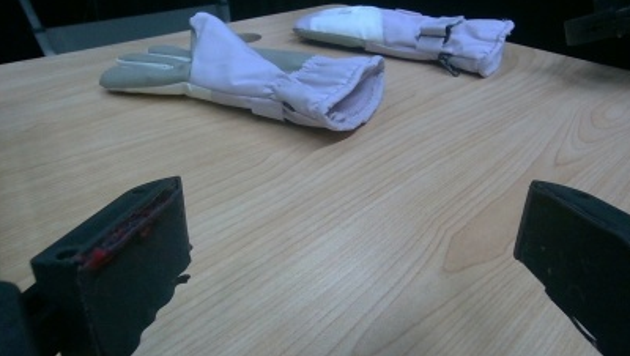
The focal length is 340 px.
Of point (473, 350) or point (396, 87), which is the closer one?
point (473, 350)

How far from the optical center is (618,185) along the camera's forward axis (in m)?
0.204

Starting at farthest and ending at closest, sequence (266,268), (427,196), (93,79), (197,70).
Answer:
(93,79) → (197,70) → (427,196) → (266,268)

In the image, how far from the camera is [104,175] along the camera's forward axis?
0.215 m

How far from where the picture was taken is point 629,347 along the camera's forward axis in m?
0.061

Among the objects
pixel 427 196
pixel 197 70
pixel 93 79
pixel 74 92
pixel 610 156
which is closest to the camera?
pixel 427 196

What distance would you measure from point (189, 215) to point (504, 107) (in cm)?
26.4

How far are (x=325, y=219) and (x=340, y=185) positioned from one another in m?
0.032

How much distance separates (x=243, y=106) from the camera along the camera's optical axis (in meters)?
0.268

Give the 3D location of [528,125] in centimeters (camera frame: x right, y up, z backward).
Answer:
(16.7, 4.1, -26.3)

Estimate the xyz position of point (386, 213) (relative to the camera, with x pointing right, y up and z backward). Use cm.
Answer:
(3.9, -1.9, -18.7)

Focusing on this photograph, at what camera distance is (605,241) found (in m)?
0.063

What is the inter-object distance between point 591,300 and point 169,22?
1.774 m

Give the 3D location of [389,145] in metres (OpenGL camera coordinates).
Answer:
(0.053, 0.023, -0.242)

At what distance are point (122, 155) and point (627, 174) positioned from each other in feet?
1.085

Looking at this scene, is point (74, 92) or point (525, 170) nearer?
point (525, 170)

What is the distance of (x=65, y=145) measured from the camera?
0.799ft

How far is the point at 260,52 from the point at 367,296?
0.888 ft

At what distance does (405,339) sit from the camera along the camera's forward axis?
130mm

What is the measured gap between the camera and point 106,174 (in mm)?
216

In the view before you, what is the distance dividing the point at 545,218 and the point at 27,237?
222 millimetres

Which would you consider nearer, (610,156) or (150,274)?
(150,274)

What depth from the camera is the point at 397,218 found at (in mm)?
184
